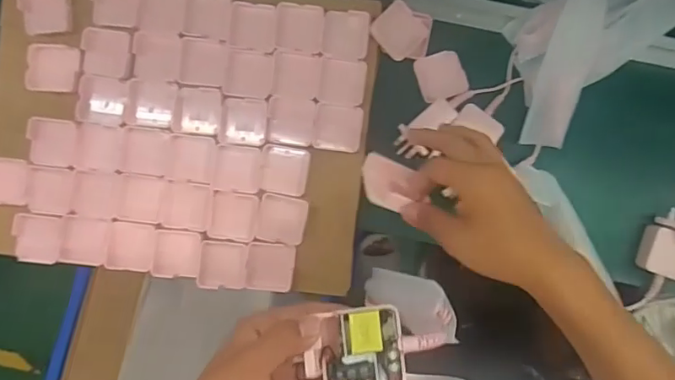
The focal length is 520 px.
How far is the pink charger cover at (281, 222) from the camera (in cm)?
67.7
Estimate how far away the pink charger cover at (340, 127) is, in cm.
68.3
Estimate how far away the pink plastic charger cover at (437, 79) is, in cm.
69.8
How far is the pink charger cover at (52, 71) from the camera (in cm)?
67.3
